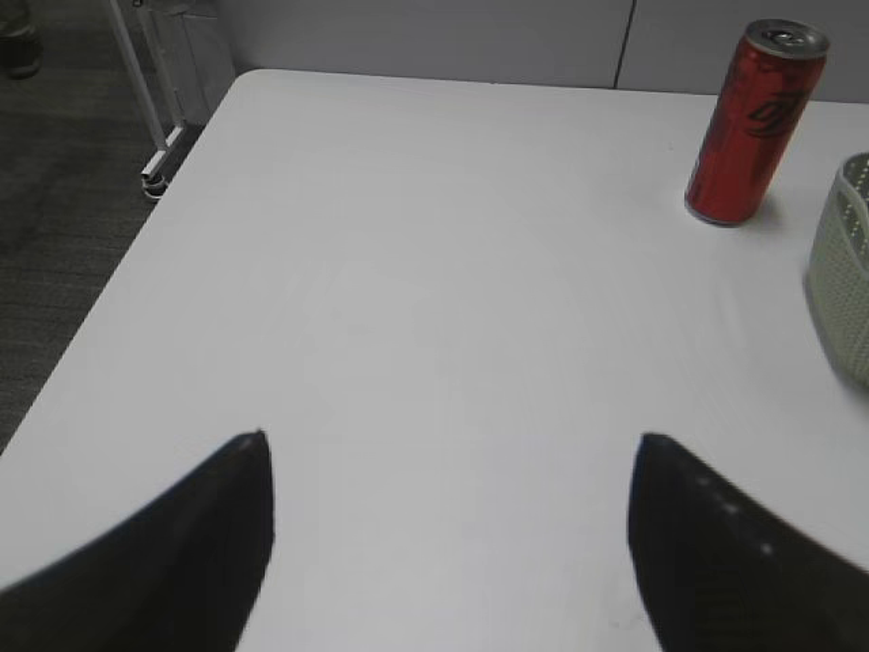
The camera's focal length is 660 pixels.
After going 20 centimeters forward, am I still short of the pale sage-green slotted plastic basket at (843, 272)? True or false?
true

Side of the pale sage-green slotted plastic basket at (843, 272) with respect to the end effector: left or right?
right

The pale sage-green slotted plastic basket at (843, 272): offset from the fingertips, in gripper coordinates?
24.6 centimeters right, then 5.2 centimeters down, then 29.6 centimeters forward

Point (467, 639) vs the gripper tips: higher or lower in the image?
lower

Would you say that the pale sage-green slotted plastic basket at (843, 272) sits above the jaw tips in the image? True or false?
true

